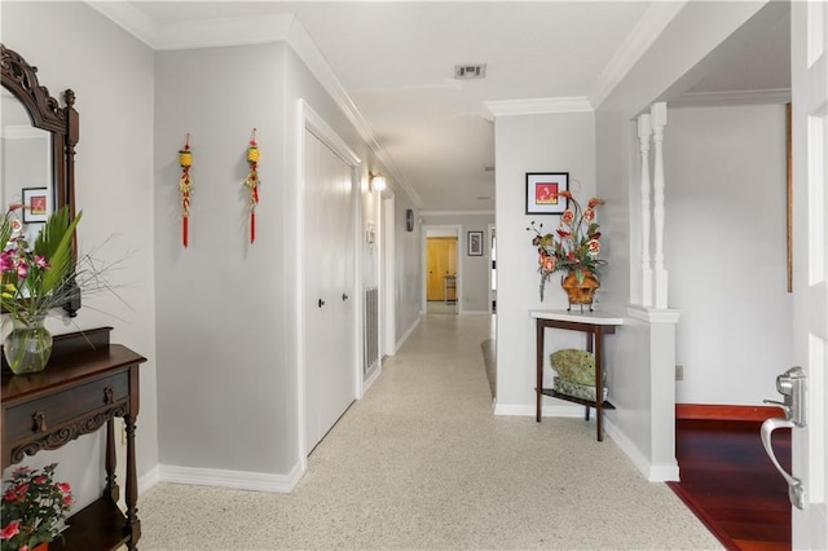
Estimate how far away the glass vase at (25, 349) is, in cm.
131.4
